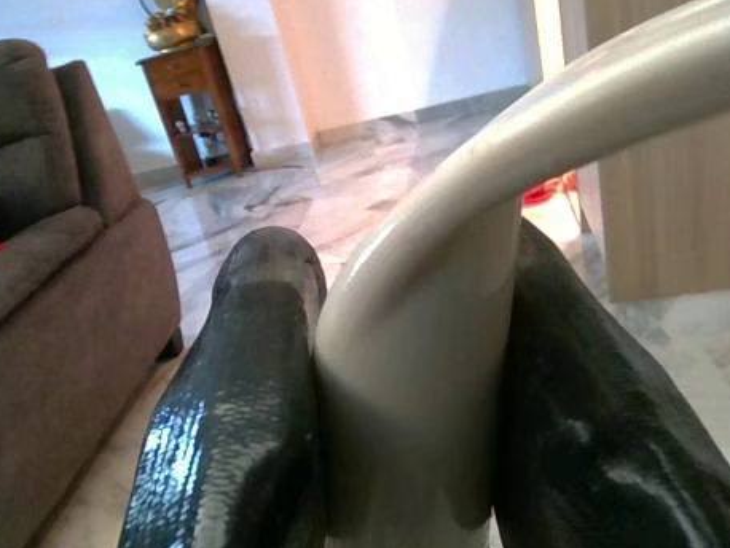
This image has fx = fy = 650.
Compute the depth of the surface at (361, 378) in camera coordinates. Use cm. 7 centimeters
What's the distance between the surface at (392, 405) and the surface at (295, 368)? Use cm. 1 centimeter
Checking: how far is the surface at (392, 405) from my camera right now? Use cm. 7 centimeters
